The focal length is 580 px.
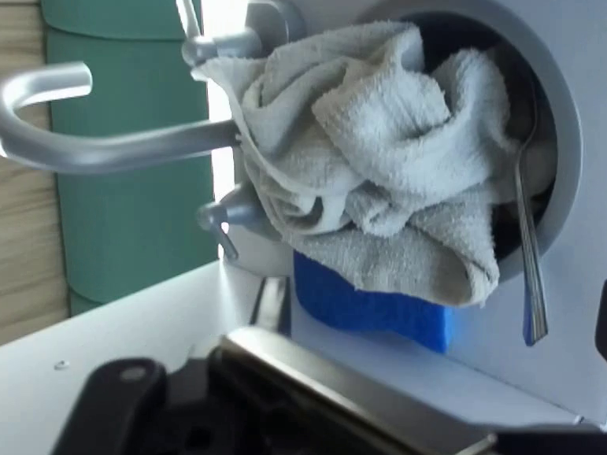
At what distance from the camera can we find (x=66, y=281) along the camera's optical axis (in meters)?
1.74

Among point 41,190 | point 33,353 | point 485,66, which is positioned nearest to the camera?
point 485,66

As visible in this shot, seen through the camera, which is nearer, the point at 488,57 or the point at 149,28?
the point at 488,57

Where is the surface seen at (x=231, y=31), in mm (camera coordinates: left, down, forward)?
(42, -115, 339)

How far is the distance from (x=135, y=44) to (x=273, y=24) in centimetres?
118.2

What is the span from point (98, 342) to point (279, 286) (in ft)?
0.80

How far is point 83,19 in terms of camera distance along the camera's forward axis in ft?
4.49

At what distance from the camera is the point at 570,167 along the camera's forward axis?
0.26 meters

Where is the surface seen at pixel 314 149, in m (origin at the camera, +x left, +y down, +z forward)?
(-0.006, -0.040, 0.295)

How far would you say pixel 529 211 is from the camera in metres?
0.28

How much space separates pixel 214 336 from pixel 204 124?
0.13 m

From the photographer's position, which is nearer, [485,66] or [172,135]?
[485,66]

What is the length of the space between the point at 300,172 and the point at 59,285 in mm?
1588

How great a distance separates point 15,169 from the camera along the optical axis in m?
1.49

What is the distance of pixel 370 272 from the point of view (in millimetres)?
320

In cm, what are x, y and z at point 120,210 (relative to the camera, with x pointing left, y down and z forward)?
(45.6, -4.3, 147.7)

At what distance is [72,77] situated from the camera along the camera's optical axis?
13.19 inches

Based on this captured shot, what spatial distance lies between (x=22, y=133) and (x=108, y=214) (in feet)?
4.18

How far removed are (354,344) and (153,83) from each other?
123.9 centimetres

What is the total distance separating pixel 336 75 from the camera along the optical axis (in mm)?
292

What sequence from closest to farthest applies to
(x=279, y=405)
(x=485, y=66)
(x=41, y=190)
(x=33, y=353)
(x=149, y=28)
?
(x=279, y=405) → (x=485, y=66) → (x=33, y=353) → (x=149, y=28) → (x=41, y=190)

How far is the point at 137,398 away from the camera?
9.3 cm

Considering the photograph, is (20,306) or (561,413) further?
(20,306)
